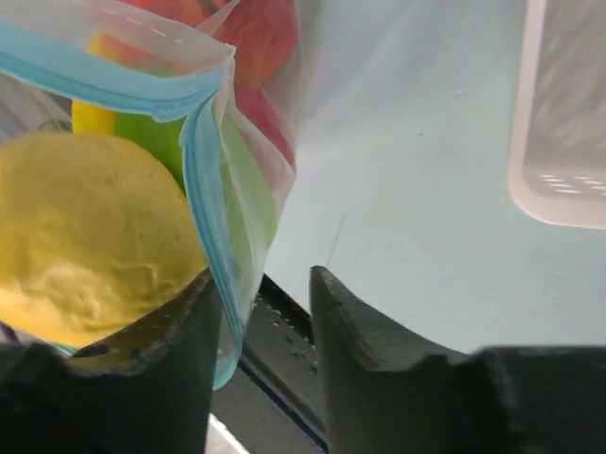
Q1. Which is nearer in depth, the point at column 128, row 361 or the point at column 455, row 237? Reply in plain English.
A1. It's the point at column 128, row 361.

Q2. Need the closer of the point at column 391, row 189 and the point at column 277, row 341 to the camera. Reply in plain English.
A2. Going with the point at column 391, row 189.

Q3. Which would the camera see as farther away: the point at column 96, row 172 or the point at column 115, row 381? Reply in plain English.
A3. The point at column 96, row 172 is further away.

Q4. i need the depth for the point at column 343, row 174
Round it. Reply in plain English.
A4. Around 11 inches.

